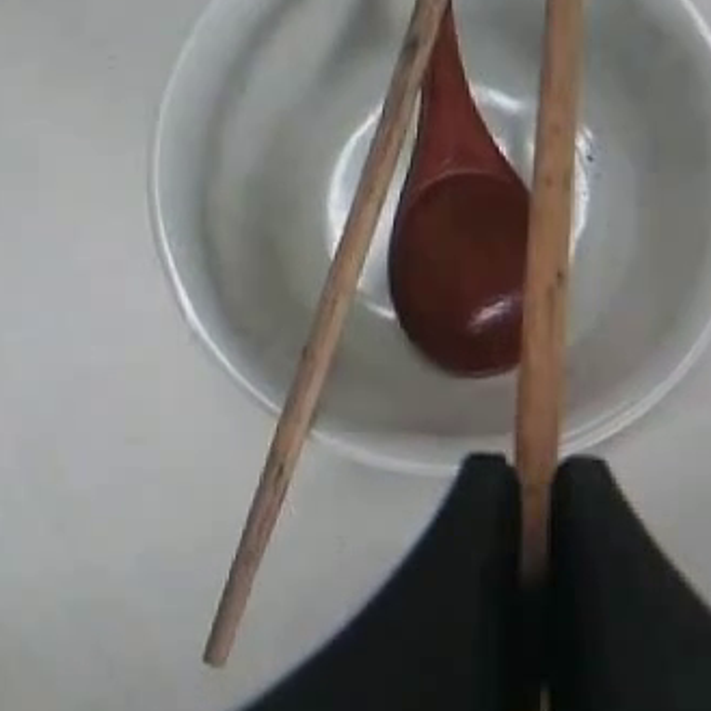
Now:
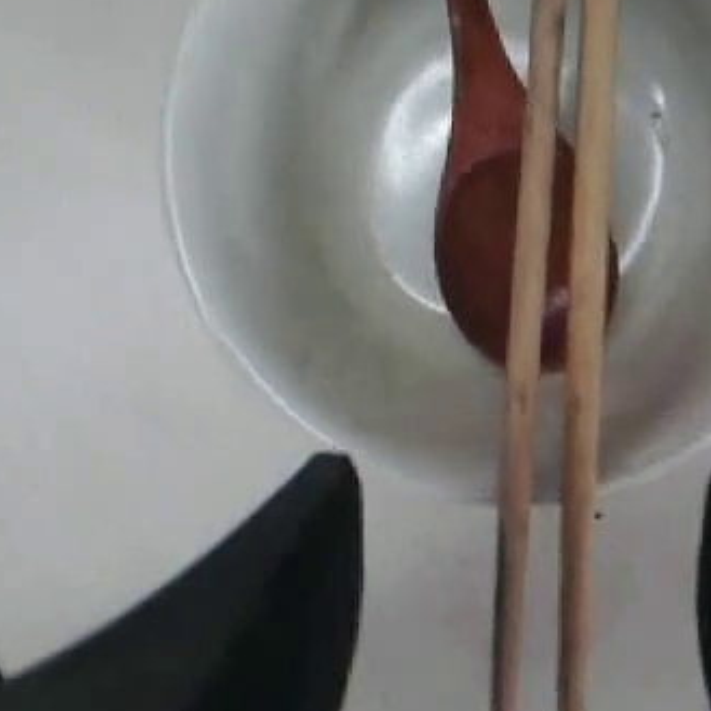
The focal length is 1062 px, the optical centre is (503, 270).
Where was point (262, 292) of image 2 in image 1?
[236, 288]
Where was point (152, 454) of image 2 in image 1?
[113, 445]
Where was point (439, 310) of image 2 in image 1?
[388, 314]
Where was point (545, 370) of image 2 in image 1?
[483, 375]
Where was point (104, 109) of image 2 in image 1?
[91, 126]
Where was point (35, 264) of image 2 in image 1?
[15, 264]
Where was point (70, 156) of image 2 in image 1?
[55, 167]
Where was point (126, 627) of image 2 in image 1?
on the gripper
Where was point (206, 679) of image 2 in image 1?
on the gripper
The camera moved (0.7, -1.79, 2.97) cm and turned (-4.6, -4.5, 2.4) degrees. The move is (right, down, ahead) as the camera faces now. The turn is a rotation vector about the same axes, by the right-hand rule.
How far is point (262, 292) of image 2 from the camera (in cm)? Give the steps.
Match in image 1: (236, 288)
Lens distortion: small
With the camera's turn undone = (236, 288) rotated by (4.6, 4.5, -2.4) degrees = (322, 212)
Parallax in y = 212 - 292 = -80 px
Pixels from centre = 212 - 270 = -58 px
Depth = (focal length * move down - pixels from centre * move ahead) / parallax = (1062 * (-1.79) - (-58) * 2.97) / (-80) = (-1900.98 - (-172.26)) / (-80) = -1728.72 / (-80) = 21.6 cm
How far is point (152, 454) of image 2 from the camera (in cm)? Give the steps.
Match in image 1: (113, 445)
Lens distortion: small
With the camera's turn undone = (113, 445) rotated by (4.6, 4.5, -2.4) degrees = (214, 369)
Parallax in y = 369 - 454 = -85 px
Pixels from centre = 369 - 270 = 99 px
Depth = (focal length * move down - pixels from centre * move ahead) / parallax = (1062 * (-1.79) - 99 * 2.97) / (-85) = (-1900.98 - 294.03) / (-85) = -2195.01 / (-85) = 25.8 cm
